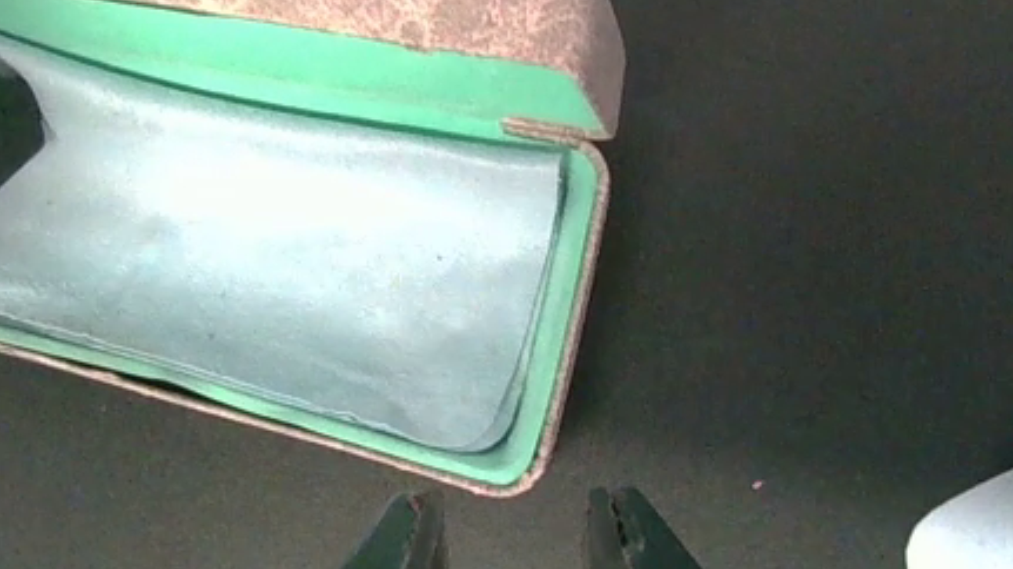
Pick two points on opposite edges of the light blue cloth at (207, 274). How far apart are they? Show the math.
Actual size ≈ 5.7 cm
Edges: (187, 371), (243, 105)
Size in the image = √((243 − 187)² + (371 − 105)²) = 272 px
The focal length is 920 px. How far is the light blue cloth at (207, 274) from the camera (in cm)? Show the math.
Distance = focal length × actual size / size in the image = 920 × 5.7 / 272 = 19.3 cm
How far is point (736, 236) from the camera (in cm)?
17.7
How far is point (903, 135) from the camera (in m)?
0.175
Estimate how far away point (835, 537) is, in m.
0.163
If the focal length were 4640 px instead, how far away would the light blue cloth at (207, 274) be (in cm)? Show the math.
Distance = focal length × actual size / size in the image = 4640 × 5.7 / 272 = 97.2 cm
